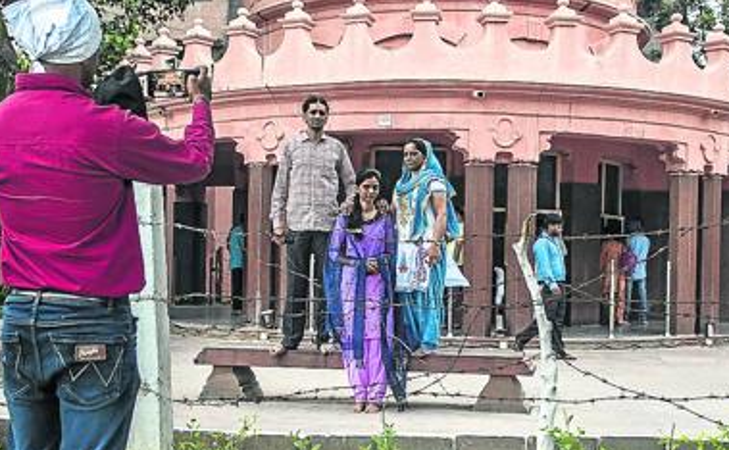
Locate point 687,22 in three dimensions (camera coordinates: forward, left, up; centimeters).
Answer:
(2510, -726, 455)

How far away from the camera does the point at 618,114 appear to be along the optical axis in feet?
46.6

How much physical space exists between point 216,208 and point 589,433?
1084cm

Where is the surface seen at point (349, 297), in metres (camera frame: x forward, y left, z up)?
(7.55, 0.11, -0.50)

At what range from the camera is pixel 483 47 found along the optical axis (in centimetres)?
1372

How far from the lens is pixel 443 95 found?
13607mm

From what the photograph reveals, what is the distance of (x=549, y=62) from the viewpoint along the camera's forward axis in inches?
544

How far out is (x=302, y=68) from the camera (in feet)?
46.0

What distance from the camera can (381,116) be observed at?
45.0ft

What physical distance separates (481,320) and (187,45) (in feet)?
17.6

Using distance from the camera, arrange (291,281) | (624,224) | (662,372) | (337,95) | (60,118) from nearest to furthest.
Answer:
(60,118) < (291,281) < (662,372) < (337,95) < (624,224)

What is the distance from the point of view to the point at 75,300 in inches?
135

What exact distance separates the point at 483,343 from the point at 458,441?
637 cm

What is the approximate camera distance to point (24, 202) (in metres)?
3.45

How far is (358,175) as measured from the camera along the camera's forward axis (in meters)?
8.10

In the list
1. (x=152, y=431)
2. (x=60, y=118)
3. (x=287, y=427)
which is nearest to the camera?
(x=60, y=118)

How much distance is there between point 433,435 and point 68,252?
117 inches

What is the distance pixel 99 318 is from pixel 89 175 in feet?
1.47

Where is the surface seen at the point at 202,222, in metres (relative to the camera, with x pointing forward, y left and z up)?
(21.08, 3.11, 0.05)

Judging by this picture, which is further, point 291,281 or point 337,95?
point 337,95

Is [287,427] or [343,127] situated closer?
[287,427]

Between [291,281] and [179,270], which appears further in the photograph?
[179,270]

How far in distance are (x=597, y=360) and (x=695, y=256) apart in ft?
10.3
